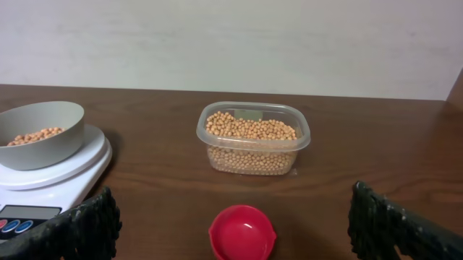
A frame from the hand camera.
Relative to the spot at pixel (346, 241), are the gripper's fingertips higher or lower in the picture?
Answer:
The gripper's fingertips are higher in the picture.
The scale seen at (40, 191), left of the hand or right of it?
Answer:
Measured against the claw, the scale seen at (40, 191) lies left.
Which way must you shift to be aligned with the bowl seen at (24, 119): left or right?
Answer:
Relative to the gripper, the bowl seen at (24, 119) is on the left.
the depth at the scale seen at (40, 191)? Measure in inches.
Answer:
Relative to the camera, the scale seen at (40, 191) sits at a depth of 11.2 in.
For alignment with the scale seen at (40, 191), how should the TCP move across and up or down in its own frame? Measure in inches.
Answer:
The in-plane displacement from the gripper axis to the scale seen at (40, 191) amounts to 9.1 in to the left and 4.6 in down.
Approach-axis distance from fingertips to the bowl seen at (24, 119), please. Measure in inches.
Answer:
Looking down the gripper's axis, the fingertips are behind the bowl seen at (24, 119) by 9.5 in.
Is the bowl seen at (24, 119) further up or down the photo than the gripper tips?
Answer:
In the photo, the bowl seen at (24, 119) appears further up.
